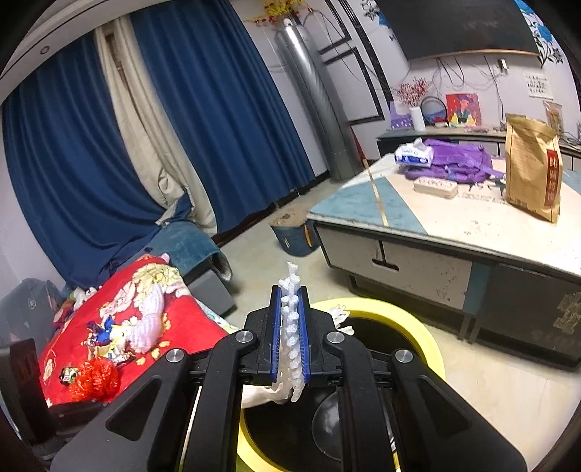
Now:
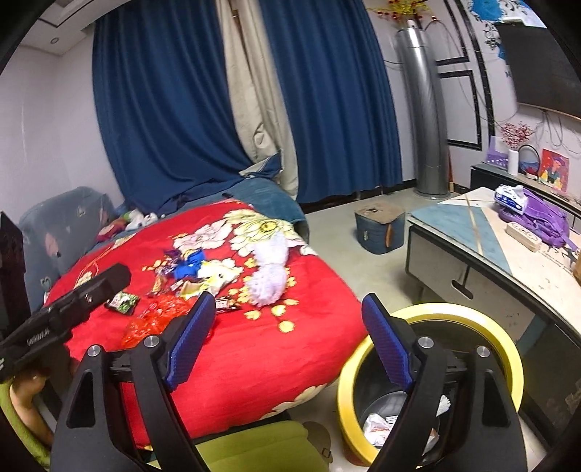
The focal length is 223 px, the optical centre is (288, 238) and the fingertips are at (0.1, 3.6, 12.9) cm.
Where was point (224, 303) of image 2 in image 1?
[125, 357]
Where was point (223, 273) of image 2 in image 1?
[124, 331]
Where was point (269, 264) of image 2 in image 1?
[145, 316]
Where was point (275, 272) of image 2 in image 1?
[143, 323]
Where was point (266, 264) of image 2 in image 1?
[144, 316]
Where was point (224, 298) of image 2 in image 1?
[126, 352]
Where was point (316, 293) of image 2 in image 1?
[182, 331]
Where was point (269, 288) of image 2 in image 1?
[140, 337]
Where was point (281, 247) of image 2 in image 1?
[155, 297]
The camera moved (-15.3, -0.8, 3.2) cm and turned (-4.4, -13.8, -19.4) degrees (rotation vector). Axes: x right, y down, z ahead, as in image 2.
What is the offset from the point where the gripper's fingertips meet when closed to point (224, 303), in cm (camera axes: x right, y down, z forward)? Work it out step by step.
Same point in image 1: (125, 357)
Lens distortion: too large to triangulate
Estimated depth ~ 28.5 cm
Right of the camera ~ -8.7 cm
Down from the camera ~ 8.8 cm
Offset = (right, down, depth) - fingertips = (-8.7, 8.8, 28.5) - (0.1, 3.6, 12.9) = (-8.8, 5.2, 15.6) cm
Would the fingertips close on that exact spot? no
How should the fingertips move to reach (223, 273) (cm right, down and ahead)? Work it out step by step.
Same point in image 1: (124, 331)
Lens distortion: too large to triangulate
Estimated depth ~ 34.9 cm
Right of the camera ~ -10.7 cm
Down from the camera ~ 5.6 cm
Offset = (right, down, depth) - fingertips = (-10.7, 5.6, 34.9) - (0.1, 3.6, 12.9) = (-10.8, 2.0, 22.0) cm
Would the fingertips close on that exact spot? no
